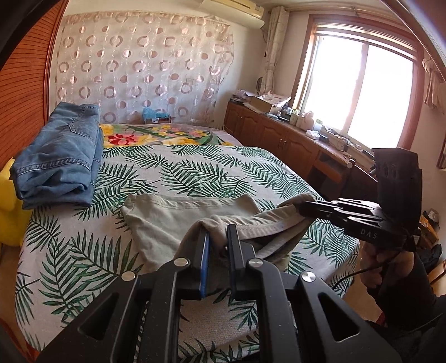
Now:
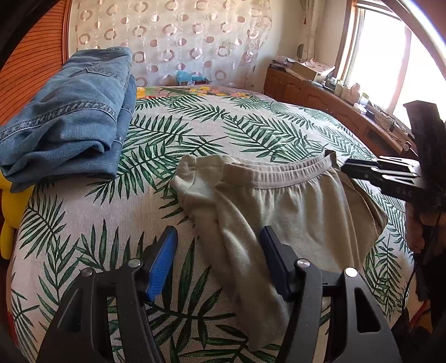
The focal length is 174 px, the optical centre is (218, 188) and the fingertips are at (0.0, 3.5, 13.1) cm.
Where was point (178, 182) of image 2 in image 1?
[124, 208]
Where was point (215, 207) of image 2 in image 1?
[141, 223]
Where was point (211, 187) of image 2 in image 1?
[142, 212]
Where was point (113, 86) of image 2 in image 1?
[88, 145]
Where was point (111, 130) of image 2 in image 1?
[88, 177]
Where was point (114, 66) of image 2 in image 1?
[88, 126]
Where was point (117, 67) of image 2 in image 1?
[90, 127]
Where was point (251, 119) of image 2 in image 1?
[183, 164]
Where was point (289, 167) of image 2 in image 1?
[194, 200]
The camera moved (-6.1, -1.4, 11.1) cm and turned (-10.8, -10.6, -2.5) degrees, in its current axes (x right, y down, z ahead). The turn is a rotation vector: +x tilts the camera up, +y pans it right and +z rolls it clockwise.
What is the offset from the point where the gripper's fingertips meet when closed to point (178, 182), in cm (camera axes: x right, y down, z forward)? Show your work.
In image 1: (124, 208)
Lens distortion: too large to triangulate
Estimated depth ≈ 14.0 cm
Right of the camera = (x - centre x) × depth / focal length = (178 - 218) × 14.0 / 174 = -3.2 cm
Down from the camera = (y - centre y) × depth / focal length = (182 - 188) × 14.0 / 174 = -0.5 cm
From the fingertips = (right, down, depth) - fingertips = (-3.2, -0.5, 14.0) - (0.0, 3.5, 13.1) = (-3.2, -4.0, 0.9) cm
Between the fingers? no
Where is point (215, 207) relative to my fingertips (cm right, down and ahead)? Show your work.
In image 1: (141, 223)
Lens distortion: too large to triangulate
Estimated depth ≈ 12.6 cm
Right of the camera = (x - centre x) × depth / focal length = (215 - 218) × 12.6 / 174 = -0.2 cm
Down from the camera = (y - centre y) × depth / focal length = (207 - 188) × 12.6 / 174 = 1.4 cm
From the fingertips = (right, down, depth) - fingertips = (-0.2, 1.4, 12.6) - (0.0, 3.5, 13.1) = (-0.2, -2.1, -0.5) cm
Between the fingers? no
